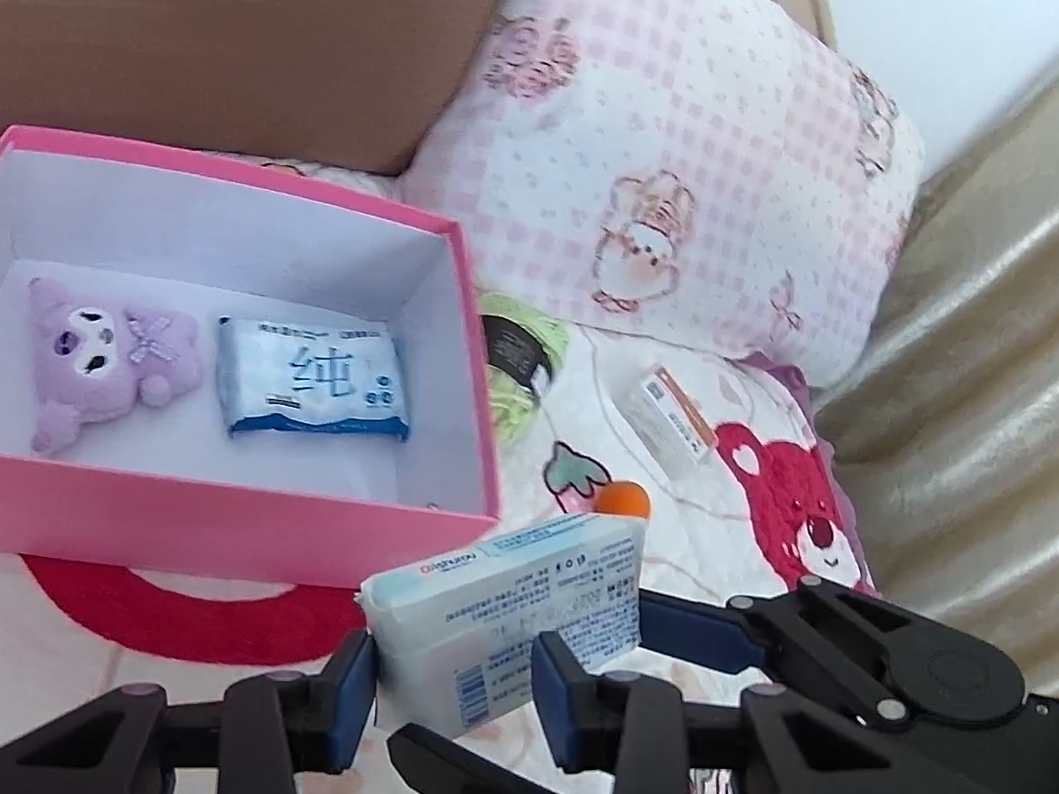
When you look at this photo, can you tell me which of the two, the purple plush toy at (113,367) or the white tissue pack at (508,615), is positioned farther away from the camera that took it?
My answer is the purple plush toy.
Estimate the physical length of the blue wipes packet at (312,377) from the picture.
That's around 11.8 cm.
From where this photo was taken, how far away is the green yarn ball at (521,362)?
Roughly 42.0 cm from the viewpoint.
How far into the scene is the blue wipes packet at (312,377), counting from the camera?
40.4 cm.
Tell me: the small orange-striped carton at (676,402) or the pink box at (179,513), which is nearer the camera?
The pink box is in front.
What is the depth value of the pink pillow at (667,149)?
It's roughly 50.2 cm from the lens.
